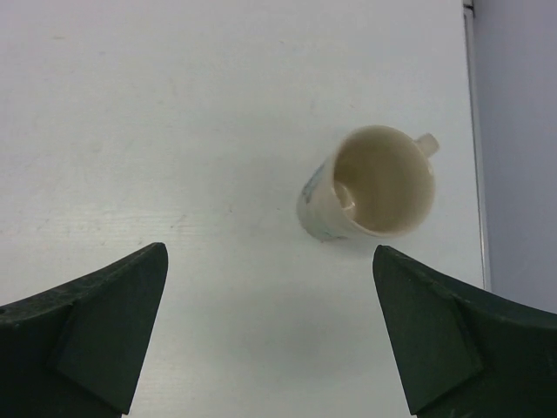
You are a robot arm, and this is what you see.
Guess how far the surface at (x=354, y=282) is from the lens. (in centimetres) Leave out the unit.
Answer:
39.7
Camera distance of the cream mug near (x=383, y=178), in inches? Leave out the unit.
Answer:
13.1
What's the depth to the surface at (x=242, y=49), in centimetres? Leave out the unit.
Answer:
41.5
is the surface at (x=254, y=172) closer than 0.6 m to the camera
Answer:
Yes.
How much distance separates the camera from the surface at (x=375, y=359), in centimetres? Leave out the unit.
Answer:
38.8
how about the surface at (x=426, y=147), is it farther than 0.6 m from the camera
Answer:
No.
